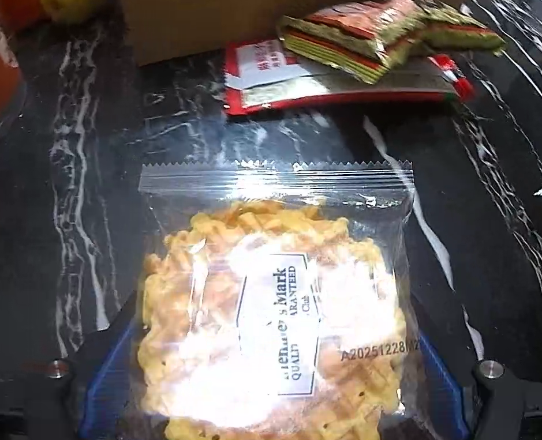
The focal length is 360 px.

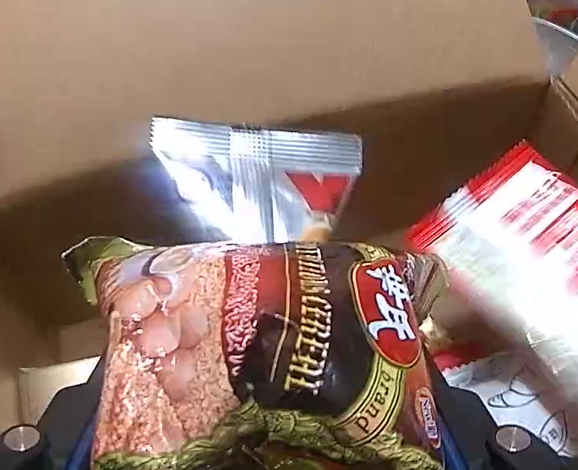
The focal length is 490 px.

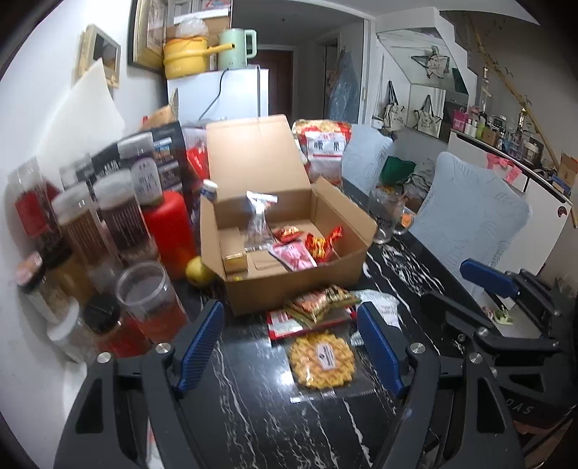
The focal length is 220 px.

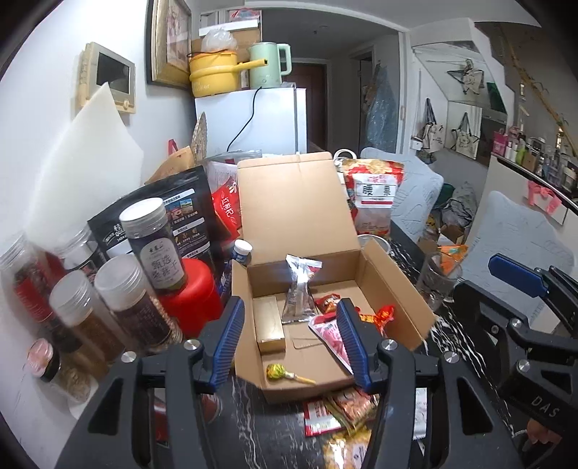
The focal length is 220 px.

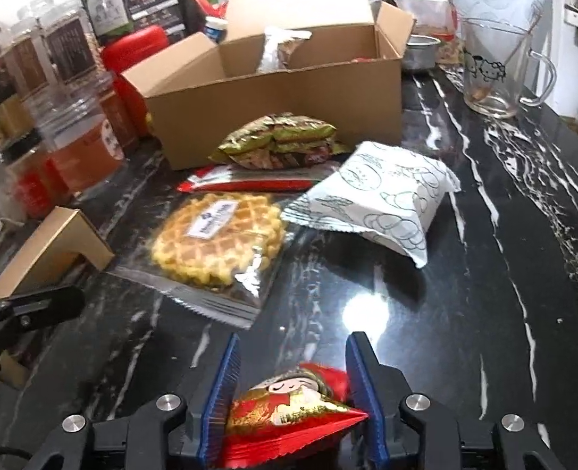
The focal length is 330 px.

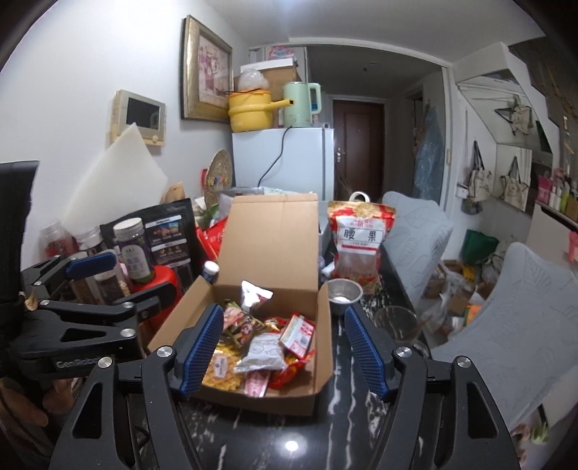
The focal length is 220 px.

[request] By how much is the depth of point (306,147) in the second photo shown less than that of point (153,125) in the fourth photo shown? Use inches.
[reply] 16.3
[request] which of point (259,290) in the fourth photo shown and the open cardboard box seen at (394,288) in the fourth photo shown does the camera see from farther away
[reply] point (259,290) in the fourth photo shown
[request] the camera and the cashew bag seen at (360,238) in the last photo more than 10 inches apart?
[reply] yes
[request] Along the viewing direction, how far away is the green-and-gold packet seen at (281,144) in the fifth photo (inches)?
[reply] 8.9
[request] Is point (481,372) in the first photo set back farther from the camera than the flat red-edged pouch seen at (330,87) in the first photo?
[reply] no
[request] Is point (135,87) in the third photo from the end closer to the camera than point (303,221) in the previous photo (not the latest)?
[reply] no
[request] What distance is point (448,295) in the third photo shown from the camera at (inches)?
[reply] 14.4
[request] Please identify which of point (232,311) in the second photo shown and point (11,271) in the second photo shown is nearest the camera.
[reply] point (232,311) in the second photo shown
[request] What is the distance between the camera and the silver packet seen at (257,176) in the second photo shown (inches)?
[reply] 5.7
